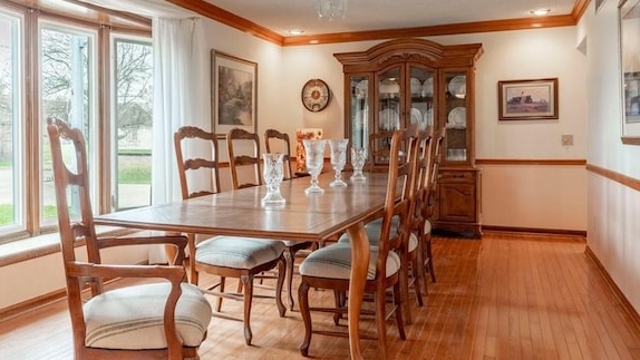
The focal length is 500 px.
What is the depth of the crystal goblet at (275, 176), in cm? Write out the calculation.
Edge pixels: (273, 153), (273, 206)
Real span ≈ 26.1 cm
Apparent span = 206 − 153 = 53 px
Depth = focal length × real span ÷ apparent span = 500 × 26.1 ÷ 53 = 246.2 cm
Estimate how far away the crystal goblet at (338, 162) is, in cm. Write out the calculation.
Edge pixels: (338, 139), (339, 186)
Real span ≈ 30.7 cm
Apparent span = √((339 − 338)² + (186 − 139)²) = 47 px
Depth = focal length × real span ÷ apparent span = 500 × 30.7 ÷ 47 = 326.6 cm
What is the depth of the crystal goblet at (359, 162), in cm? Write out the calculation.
Edge pixels: (359, 147), (358, 182)
Real span ≈ 25.9 cm
Apparent span = √((359 − 358)² + (182 − 147)²) = 35 px
Depth = focal length × real span ÷ apparent span = 500 × 25.9 ÷ 35 = 370.0 cm
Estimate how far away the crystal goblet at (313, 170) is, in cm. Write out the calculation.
Edge pixels: (314, 138), (316, 193)
Real span ≈ 29.8 cm
Apparent span = √((316 − 314)² + (193 − 138)²) = 55 px
Depth = focal length × real span ÷ apparent span = 500 × 29.8 ÷ 55 = 270.9 cm
